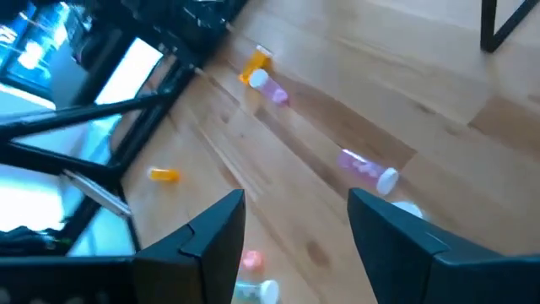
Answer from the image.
(1) With 40 centimeters more along my pointing direction, would I still be short of the pink bottle at pixel (381, 176)? (yes/no)
Solution: no
(2) How far left/right must the TCP travel to sit in line with the pink bottle at pixel (381, 176)? Measure in cm. Roughly is fine. Answer in a sentence.
Solution: Seen from the wrist camera, the pink bottle at pixel (381, 176) is offset from the fingertips by 10 centimeters to the right.
